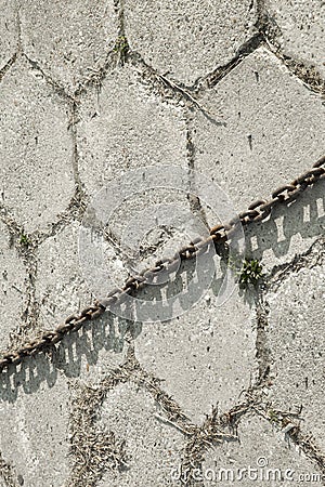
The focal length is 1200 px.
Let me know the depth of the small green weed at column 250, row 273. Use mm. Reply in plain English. Measured from the camera, the small green weed at column 250, row 273 is 1562 millimetres away.
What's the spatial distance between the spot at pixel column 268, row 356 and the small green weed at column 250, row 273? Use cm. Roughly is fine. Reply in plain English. distance from the spot at pixel column 268, row 356 to the small green weed at column 250, row 273 is roughly 11 centimetres
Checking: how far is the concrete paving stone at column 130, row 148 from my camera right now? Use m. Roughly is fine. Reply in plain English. From the lens, the concrete paving stone at column 130, row 148 is about 1.69 metres away.
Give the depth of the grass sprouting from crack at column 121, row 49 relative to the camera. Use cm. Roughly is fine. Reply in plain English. Relative to the camera, the grass sprouting from crack at column 121, row 49 sits at a depth of 169 centimetres.
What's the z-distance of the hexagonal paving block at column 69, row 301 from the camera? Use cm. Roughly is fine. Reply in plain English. The camera is separated from the hexagonal paving block at column 69, row 301 by 177 centimetres.
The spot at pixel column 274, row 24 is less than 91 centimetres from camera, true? No
